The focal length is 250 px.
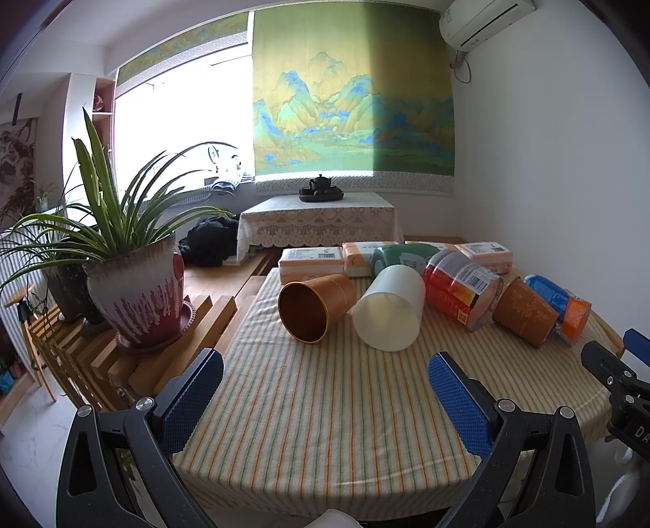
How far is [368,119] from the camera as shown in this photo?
4.817 ft

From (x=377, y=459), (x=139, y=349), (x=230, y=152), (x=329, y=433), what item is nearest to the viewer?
(x=377, y=459)

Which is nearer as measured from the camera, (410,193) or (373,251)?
(373,251)

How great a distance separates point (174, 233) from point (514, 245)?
1.487 metres

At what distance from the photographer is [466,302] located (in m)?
0.267

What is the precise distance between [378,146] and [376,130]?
0.119 meters

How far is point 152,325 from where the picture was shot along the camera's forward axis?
0.274 m

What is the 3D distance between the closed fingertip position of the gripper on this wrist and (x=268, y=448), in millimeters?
119

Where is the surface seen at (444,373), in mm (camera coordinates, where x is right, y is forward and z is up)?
(49, 90, -40)

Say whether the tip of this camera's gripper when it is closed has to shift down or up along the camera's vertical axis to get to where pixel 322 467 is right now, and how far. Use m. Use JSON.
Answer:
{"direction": "down", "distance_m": 0.110}

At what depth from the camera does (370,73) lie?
4.266ft

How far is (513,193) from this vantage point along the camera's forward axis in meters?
1.039

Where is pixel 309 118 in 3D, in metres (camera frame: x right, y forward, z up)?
(-0.117, 1.488, 1.101)

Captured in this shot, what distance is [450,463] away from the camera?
13.8 cm

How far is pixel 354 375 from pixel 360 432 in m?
0.069

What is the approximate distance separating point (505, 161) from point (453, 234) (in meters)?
0.802

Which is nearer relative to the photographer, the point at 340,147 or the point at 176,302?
the point at 176,302

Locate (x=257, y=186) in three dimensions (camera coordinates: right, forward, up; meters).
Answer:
(-0.498, 1.693, 0.658)

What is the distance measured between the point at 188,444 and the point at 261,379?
0.104 metres

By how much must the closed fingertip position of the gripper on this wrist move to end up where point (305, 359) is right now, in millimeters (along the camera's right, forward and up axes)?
(-22, 135, -57)

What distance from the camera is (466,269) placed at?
0.284 meters

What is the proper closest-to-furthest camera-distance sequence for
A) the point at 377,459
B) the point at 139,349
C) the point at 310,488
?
the point at 310,488
the point at 377,459
the point at 139,349

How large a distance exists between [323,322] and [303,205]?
36.70 inches

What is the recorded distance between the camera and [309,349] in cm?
28.2

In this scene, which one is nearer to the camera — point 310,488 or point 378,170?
point 310,488

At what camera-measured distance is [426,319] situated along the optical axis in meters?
0.323

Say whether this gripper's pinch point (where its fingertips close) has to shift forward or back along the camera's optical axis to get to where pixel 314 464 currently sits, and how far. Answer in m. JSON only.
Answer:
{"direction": "forward", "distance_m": 0.022}
